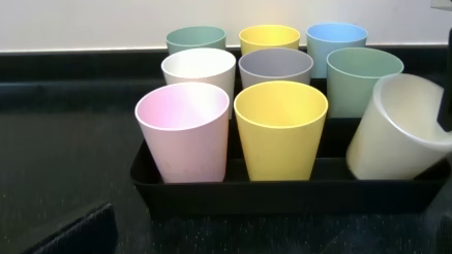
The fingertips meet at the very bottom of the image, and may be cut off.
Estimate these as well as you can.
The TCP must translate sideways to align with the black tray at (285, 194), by 0.013 m right.
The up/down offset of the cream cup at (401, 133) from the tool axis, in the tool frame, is 0.040 m down.
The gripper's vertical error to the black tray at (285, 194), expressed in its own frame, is 0.099 m down.
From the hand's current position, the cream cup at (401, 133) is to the right.
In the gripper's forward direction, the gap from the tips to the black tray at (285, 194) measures 0.150 m.
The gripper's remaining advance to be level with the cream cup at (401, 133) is 0.151 m.
